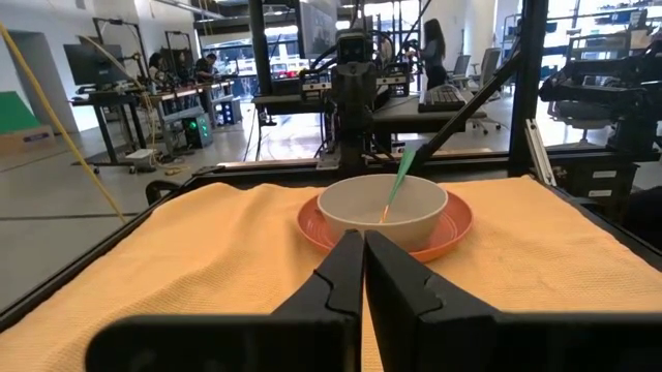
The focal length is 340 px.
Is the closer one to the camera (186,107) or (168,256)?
(168,256)

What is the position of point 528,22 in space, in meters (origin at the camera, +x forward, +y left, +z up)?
(0.649, -0.381, 0.327)

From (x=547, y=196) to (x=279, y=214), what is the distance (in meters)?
0.450

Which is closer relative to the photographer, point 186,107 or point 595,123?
point 595,123

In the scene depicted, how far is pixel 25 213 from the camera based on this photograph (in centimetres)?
315.4

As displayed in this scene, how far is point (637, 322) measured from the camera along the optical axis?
0.035m

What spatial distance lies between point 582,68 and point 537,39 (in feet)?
0.936

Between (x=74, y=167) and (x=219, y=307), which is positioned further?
(x=74, y=167)

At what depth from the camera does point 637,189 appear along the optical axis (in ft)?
2.497

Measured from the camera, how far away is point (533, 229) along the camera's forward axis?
1.517 ft

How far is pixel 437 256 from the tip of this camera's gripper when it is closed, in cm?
32.5

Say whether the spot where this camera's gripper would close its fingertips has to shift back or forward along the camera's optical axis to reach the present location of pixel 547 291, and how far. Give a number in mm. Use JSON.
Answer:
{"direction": "forward", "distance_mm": 237}

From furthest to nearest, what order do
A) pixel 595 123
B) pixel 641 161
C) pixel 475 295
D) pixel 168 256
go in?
pixel 595 123, pixel 641 161, pixel 168 256, pixel 475 295

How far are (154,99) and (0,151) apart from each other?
2.614 meters

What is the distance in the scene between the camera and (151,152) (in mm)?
4320

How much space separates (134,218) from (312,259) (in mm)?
371

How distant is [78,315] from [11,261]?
9.161 ft

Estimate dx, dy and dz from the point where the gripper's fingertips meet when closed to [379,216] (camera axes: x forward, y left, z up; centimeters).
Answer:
(41.2, -6.0, -2.4)

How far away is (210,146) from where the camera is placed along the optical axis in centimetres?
485.7

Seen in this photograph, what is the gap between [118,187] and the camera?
12.068 ft

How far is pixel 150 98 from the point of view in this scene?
14.618ft

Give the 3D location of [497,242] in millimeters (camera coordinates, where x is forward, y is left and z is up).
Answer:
(442, -217, -71)

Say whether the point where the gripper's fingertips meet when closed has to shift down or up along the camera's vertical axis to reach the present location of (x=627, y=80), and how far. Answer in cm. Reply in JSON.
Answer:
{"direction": "up", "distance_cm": 25.8}

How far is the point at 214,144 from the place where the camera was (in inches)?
195.89

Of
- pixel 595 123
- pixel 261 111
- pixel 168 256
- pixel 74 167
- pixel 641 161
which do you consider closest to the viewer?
pixel 168 256

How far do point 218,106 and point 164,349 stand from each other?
606.7cm

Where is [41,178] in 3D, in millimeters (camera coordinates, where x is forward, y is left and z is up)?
(4242, 3740, 139)
